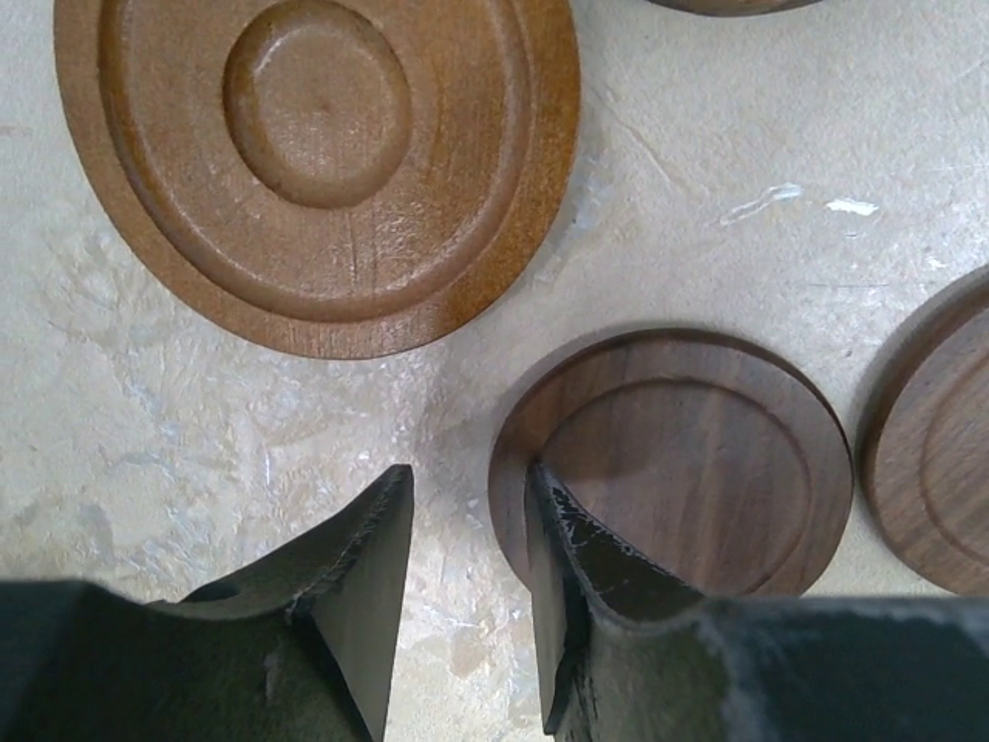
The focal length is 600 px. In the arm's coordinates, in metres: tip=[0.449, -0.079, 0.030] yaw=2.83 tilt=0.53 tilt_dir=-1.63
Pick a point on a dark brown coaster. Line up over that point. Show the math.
Dark brown coaster: pixel (680, 462)
Spot straight below the gripper: (476, 457)
Gap right in the image ≈ 0.051 m
Gap up in the image ≈ 0.004 m
Image right, in the arm's axes = (cos(yaw), sin(yaw)) = (cos(2.83), sin(2.83)) = (-0.952, 0.307)
Image up, in the arm's axes = (-sin(yaw), cos(yaw)) = (-0.307, -0.952)
Move = gap right * image right + gap up * image up = 0.051 * (-0.952, 0.307) + 0.004 * (-0.307, -0.952) = (-0.050, 0.012) m
Goal = tip + move = (0.449, -0.079) + (-0.050, 0.012) = (0.399, -0.067) m
Length of the move = sqrt((-0.050)^2 + 0.012^2) = 0.051 m
Lined up to begin with (within 0.02 m)? 0.051 >= 0.02, so no
